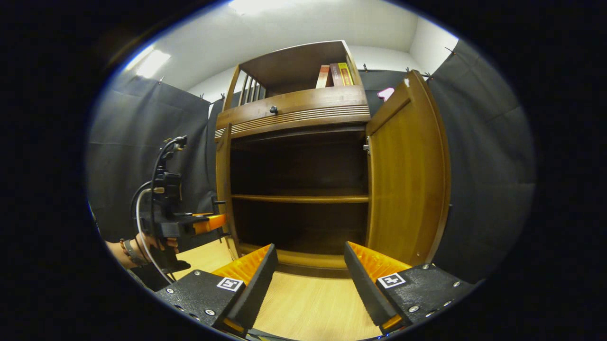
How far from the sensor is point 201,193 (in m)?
1.045

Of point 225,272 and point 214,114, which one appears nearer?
point 225,272

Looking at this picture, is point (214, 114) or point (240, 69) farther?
point (214, 114)

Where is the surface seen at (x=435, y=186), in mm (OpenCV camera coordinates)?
(130, 13, 109)

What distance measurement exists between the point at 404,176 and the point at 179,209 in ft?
4.344

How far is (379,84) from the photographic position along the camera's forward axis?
0.790m

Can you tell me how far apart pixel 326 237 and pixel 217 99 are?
1.673 m

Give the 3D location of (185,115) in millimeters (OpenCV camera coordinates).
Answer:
(-974, -547, 869)

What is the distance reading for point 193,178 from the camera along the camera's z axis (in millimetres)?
980

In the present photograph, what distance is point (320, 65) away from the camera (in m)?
0.634

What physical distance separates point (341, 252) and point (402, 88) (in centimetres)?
64.8

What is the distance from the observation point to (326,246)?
0.616m

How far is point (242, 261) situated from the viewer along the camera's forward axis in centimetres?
10.4

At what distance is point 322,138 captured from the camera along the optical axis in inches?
19.89

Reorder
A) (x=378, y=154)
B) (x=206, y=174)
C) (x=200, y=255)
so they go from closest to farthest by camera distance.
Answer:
(x=378, y=154), (x=200, y=255), (x=206, y=174)

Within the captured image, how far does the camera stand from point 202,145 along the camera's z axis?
1.081 metres

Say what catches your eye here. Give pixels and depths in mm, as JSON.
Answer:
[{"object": "shelf", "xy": [298, 199], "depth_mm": 453}]

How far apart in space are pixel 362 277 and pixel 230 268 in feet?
0.331
